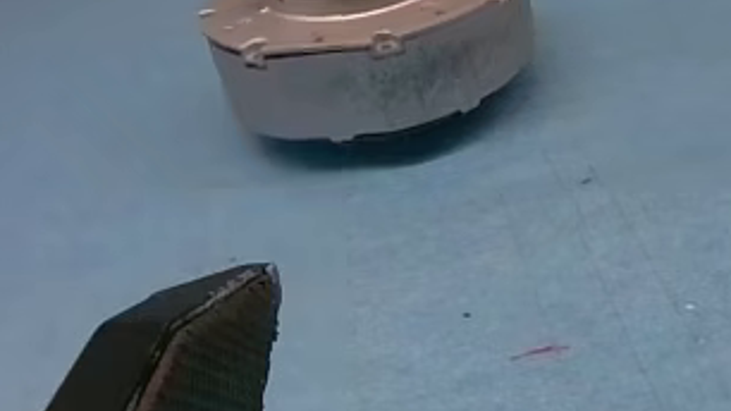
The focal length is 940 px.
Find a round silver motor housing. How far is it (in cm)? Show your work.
Position in the image: (376, 29)
Edges: (214, 58), (529, 5)
Span in pixels = sqrt((529 - 214)^2 + (58 - 5)^2) = 319 px
True span: about 8.6 cm
Depth = focal length * true span / span in pixels = 940 * 8.6 / 319 = 25.3 cm
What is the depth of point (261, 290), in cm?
10.0
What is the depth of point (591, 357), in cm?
17.9
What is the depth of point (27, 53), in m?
0.364
